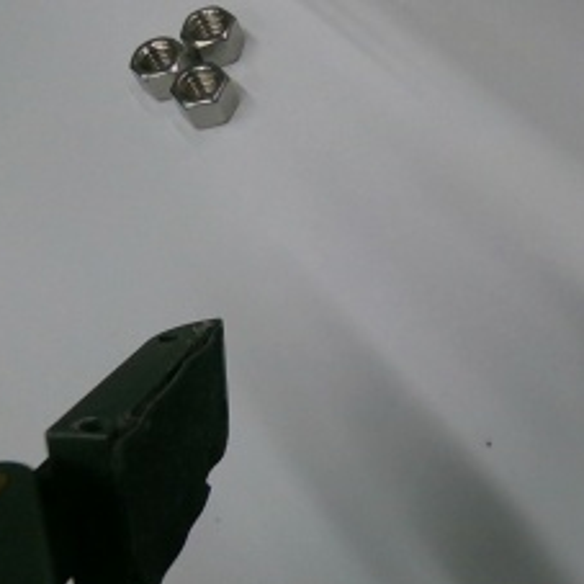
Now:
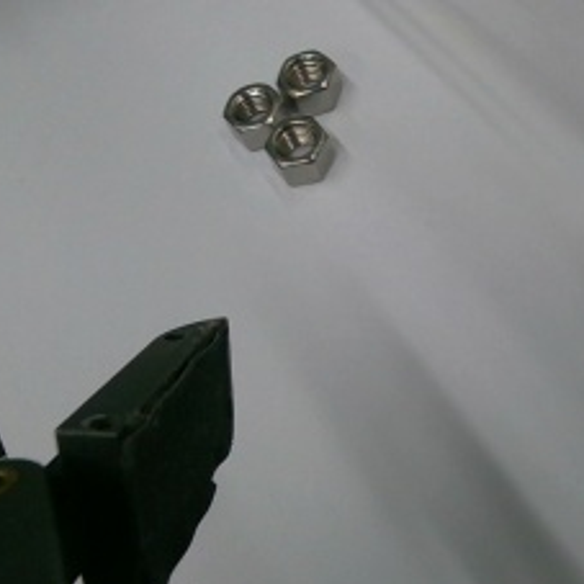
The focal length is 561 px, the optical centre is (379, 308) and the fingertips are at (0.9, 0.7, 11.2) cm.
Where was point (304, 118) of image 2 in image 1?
[208, 65]
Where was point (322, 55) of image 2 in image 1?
[223, 10]
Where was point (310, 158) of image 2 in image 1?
[212, 98]
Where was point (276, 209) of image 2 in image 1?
[186, 154]
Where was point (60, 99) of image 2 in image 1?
out of view
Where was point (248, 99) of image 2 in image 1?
[154, 52]
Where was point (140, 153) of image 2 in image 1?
[49, 108]
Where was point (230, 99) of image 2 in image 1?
[136, 50]
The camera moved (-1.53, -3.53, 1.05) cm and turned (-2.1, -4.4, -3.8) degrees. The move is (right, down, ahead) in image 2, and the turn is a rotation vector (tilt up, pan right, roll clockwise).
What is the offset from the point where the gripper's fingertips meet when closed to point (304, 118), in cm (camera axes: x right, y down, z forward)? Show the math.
Match in image 1: (208, 65)
Lens distortion: small
Without the rotation = (208, 65) rotated by (2.1, 4.4, 3.8) degrees = (269, 36)
Shift in y = 36 − 118 = -82 px
Pixels from centre = 36 − 308 = -272 px
Depth = (focal length × move down − pixels from centre × move ahead) ÷ shift = (561 × (-3.53) − (-272) × 1.05) ÷ (-82) = (-1980.33 − (-285.6)) ÷ (-82) = -1694.73 ÷ (-82) = 20.7 cm
Right of the camera = (x − centre x) × depth ÷ focal length = (304 − 379) × 20.7 ÷ 561 = -2.8 cm
Down from the camera = (y − centre y) × depth ÷ focal length = (118 − 308) × 20.7 ÷ 561 = -7.0 cm
Offset = (right, down, depth) − fingertips = (-2.8, -7.0, 20.7) − (0.9, 0.7, 11.2) = (-3.7, -7.7, 9.5) cm
Is that point where the fingertips would close? no
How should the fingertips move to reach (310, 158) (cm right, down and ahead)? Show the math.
Match in image 1: (212, 98)
Lens distortion: small
Without the rotation = (212, 98) rotated by (2.1, 4.4, 3.8) degrees = (271, 69)
Shift in y = 69 − 158 = -89 px
Pixels from centre = 69 − 308 = -239 px
Depth = (focal length × move down − pixels from centre × move ahead) ÷ shift = (561 × (-3.53) − (-239) × 1.05) ÷ (-89) = (-1980.33 − (-250.95)) ÷ (-89) = -1729.38 ÷ (-89) = 19.4 cm
Right of the camera = (x − centre x) × depth ÷ focal length = (310 − 379) × 19.4 ÷ 561 = -2.4 cm
Down from the camera = (y − centre y) × depth ÷ focal length = (158 − 308) × 19.4 ÷ 561 = -5.2 cm
Offset = (right, down, depth) − fingertips = (-2.4, -5.2, 19.4) − (0.9, 0.7, 11.2) = (-3.3, -5.9, 8.2) cm
Is that point where the fingertips would close? no
